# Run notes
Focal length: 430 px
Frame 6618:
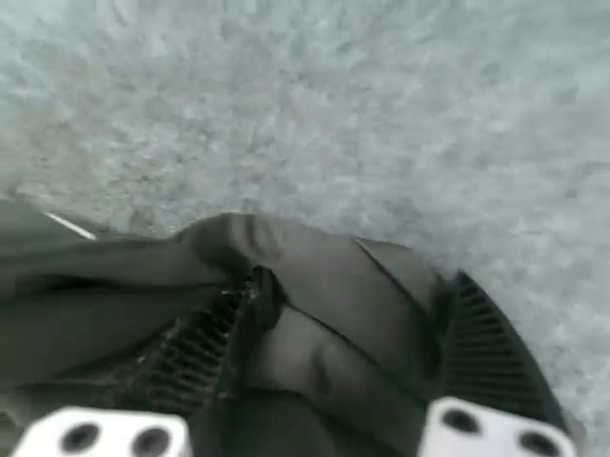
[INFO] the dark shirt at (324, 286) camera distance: 12.2 centimeters
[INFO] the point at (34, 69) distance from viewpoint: 11.2 centimeters
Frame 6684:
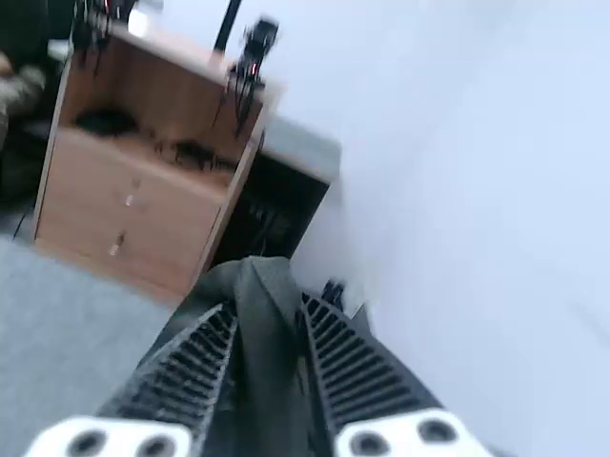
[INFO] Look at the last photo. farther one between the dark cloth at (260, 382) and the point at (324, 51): the point at (324, 51)
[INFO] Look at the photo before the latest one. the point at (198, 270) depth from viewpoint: 13.1 centimeters
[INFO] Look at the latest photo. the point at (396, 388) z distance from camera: 8.8 centimeters
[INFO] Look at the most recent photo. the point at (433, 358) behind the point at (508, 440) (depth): 25.4 centimeters
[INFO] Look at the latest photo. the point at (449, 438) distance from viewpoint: 7.7 centimeters
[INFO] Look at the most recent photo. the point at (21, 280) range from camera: 59.3 centimeters
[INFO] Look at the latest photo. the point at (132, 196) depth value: 111.8 centimeters
